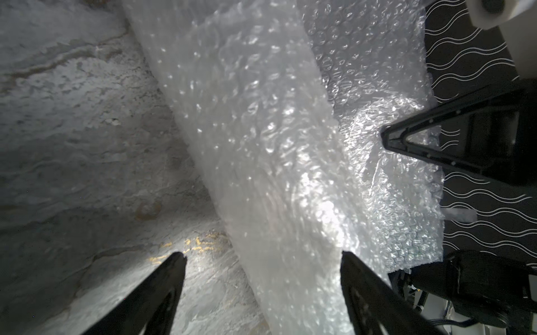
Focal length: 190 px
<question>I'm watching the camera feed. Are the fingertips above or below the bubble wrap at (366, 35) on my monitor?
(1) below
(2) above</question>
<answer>1</answer>
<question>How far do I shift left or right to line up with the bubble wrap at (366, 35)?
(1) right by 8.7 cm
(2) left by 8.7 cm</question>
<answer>1</answer>
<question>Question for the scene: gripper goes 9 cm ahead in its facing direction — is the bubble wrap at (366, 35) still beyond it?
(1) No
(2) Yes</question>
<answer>2</answer>
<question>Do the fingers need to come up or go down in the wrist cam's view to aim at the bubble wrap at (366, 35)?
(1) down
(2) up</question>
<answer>2</answer>
